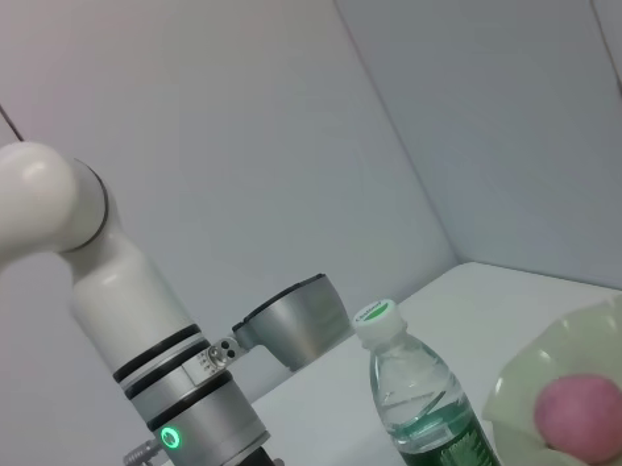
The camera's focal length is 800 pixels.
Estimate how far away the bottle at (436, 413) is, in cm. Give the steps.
Actual size ≈ 5.7 cm
Endpoints: (391, 438), (465, 398)
Apparent size = √((465 - 391)² + (438 - 398)²) = 84 px
Depth = focal length × actual size / apparent size = 800 × 5.7 / 84 = 54.3 cm
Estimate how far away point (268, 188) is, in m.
0.923
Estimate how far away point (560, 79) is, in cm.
66.4
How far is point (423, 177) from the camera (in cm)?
98.0
